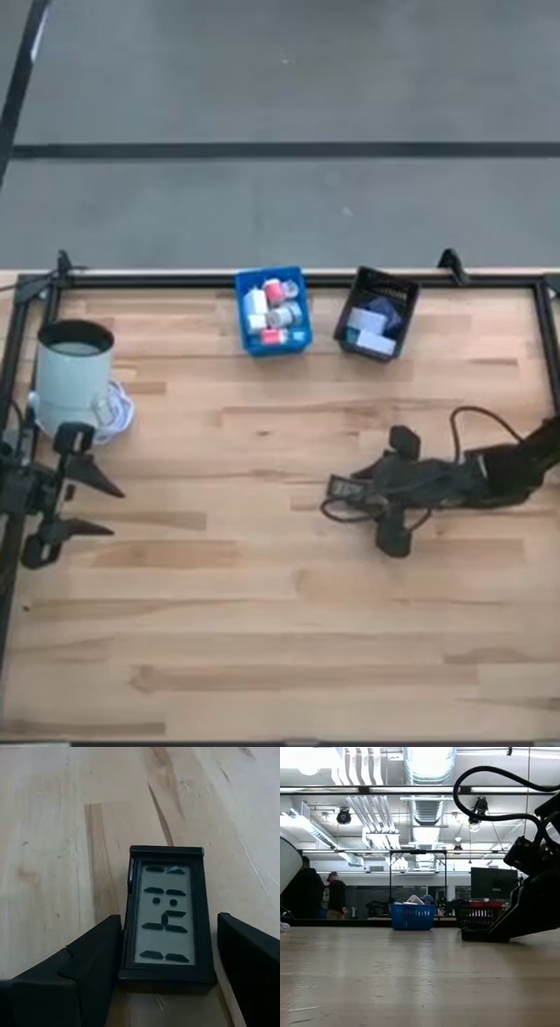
Q1. Tell me the distance between the grey segment display at pixel [166, 913] and the surface at [279, 805].
A: 116 centimetres
B: 11 centimetres
C: 24 centimetres
D: 53 centimetres
A1. B: 11 centimetres

Q2. Measure how far the surface at [242, 779] and the surface at [199, 1013] are from each other.
A: 15 centimetres
B: 5 centimetres
C: 9 centimetres
A2. A: 15 centimetres

Q3. Tell me: the surface at [123, 861] or the grey segment display at pixel [166, 913], which is nearer the camera?
A: the grey segment display at pixel [166, 913]
B: the surface at [123, 861]
A3. A: the grey segment display at pixel [166, 913]

Q4. From where the camera is, is the surface at [145, 974] the more distant one compared to the surface at [279, 805]?
A: No
B: Yes
A4. A: No

